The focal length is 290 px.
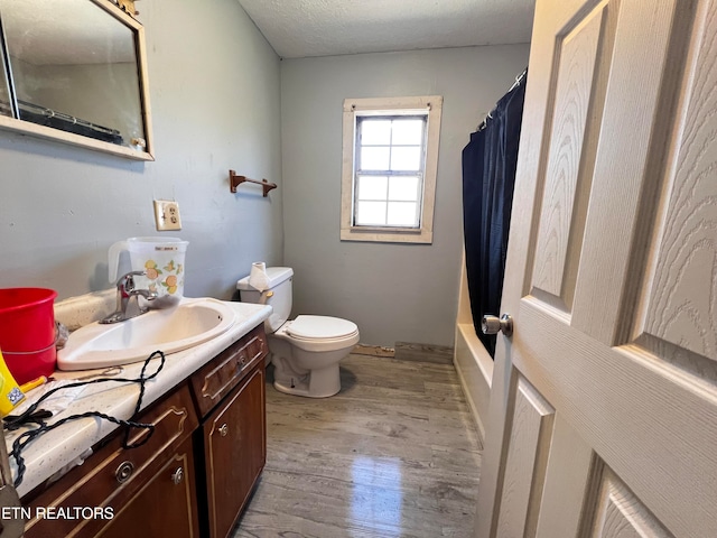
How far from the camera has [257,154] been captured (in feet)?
6.29

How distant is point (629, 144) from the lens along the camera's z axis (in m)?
0.43

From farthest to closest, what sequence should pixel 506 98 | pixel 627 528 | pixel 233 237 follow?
1. pixel 233 237
2. pixel 506 98
3. pixel 627 528

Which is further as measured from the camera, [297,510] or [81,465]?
[297,510]

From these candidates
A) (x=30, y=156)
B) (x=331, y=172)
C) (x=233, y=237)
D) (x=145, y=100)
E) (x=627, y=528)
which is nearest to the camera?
(x=627, y=528)

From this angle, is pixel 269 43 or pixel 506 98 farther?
pixel 269 43

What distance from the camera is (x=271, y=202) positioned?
2.16 m

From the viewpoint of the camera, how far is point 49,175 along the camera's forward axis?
0.79 metres

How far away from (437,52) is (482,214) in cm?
119

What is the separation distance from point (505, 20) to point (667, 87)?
1906 mm

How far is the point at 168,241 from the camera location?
1.04 m

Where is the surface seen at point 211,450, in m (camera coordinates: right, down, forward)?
(-0.42, 0.51, 0.83)

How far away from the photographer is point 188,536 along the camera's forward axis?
2.53 feet

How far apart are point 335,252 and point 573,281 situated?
1899 millimetres

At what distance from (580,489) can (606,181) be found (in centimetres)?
52

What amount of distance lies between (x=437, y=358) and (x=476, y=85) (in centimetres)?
202

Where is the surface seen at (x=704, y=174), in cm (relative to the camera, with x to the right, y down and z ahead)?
(40, -11, 33)

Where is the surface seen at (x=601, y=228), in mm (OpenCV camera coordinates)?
(397, -67, 476)

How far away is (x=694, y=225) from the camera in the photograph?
0.35 meters

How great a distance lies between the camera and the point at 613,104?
46cm

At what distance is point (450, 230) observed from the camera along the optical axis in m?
2.21

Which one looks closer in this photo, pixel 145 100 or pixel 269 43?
pixel 145 100

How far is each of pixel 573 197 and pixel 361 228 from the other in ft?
5.89
